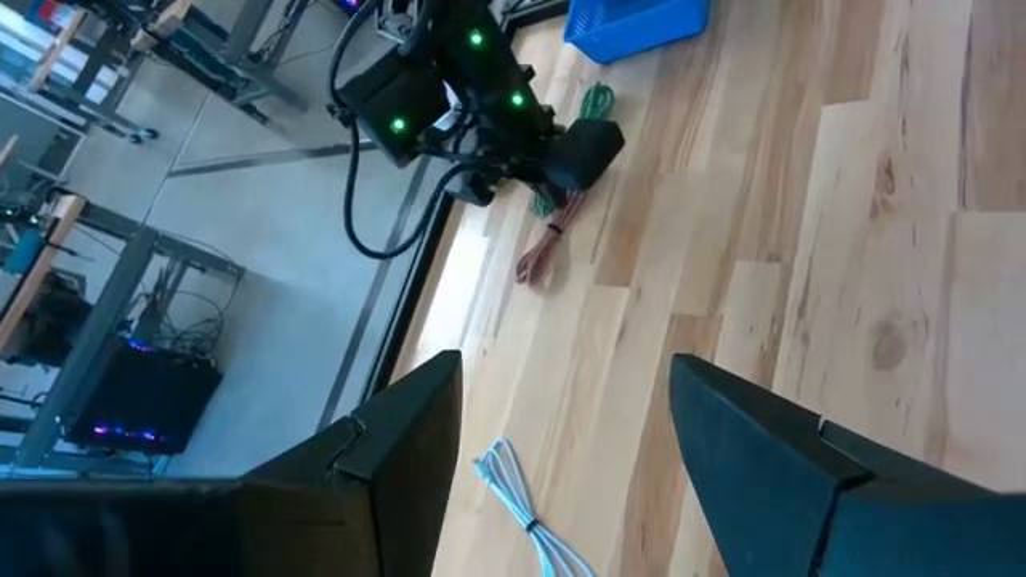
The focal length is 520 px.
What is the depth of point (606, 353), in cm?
46.4
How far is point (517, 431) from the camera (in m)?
0.487
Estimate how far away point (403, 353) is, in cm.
62.0
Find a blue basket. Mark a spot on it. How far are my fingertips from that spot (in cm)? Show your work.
Where the fingertips would meet: at (564, 383), depth ≈ 11.0 cm
Blue basket: at (614, 26), depth ≈ 54.8 cm
Forward = object depth − fingertip depth = 54.8 − 11.0 = 43.8 cm
Right of the fingertips ≈ 9.4 cm
Down from the fingertips ≈ -30.2 cm
Total distance = √(forward² + right² + down²) = √(43.8² + 9.4² + (-30.2)²) = 54.0 cm
